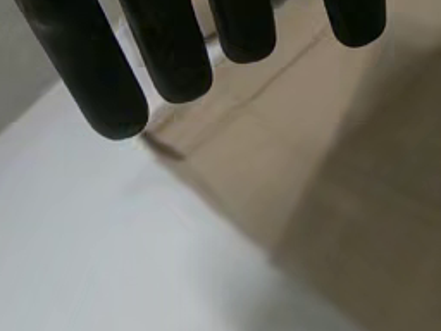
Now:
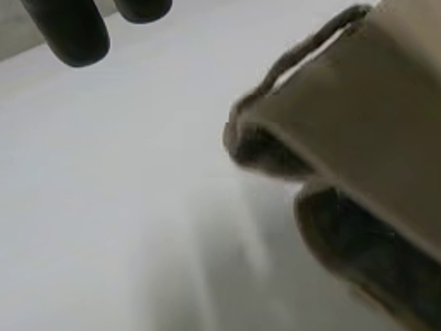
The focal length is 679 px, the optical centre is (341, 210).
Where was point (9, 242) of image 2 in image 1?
[87, 259]
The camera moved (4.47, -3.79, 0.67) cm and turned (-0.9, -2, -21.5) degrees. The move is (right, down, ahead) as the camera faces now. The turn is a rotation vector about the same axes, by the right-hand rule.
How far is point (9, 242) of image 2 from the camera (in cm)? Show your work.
Match in image 1: (87, 259)
Lens distortion: small
Corrected for the turn = (87, 259) rotated by (0.9, 2, 21.5) degrees = (115, 157)
Disparity in x = 115 - 9 = 106 px
Pixels from centre = 115 - 341 = -226 px
Depth = (focal length * move right - pixels from centre * move ahead) / disparity = (679 * 4.47 - (-226) * 0.67) / 106 = (3035.13 - (-151.42)) / 106 = 3186.55 / 106 = 30.1 cm
